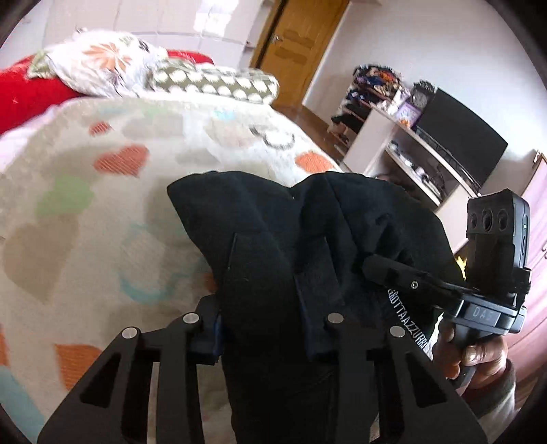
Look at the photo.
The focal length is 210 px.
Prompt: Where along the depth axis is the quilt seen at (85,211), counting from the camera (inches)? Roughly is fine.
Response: That's 7 inches.

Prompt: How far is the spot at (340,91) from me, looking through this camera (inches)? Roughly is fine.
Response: 86 inches or so.

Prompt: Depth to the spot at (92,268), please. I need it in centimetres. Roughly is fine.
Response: It's about 15 centimetres away.

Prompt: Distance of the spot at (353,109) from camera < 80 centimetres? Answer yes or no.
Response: no

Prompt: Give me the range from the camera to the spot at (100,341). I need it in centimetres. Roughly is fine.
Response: Somewhere near 11 centimetres.

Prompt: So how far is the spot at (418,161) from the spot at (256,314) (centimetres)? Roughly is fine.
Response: Close to 190 centimetres.

